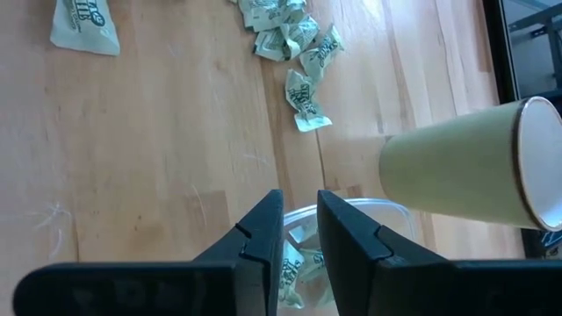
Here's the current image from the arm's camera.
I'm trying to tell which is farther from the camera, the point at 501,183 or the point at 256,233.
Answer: the point at 501,183
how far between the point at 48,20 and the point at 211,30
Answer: About 9.4 centimetres.
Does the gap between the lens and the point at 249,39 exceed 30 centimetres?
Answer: no
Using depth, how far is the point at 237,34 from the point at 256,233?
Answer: 18.4 centimetres or so.
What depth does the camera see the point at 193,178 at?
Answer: Around 18.9 centimetres.
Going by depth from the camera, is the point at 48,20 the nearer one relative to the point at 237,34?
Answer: yes
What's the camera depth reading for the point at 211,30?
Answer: The point at 211,30 sits about 20.5 centimetres away.
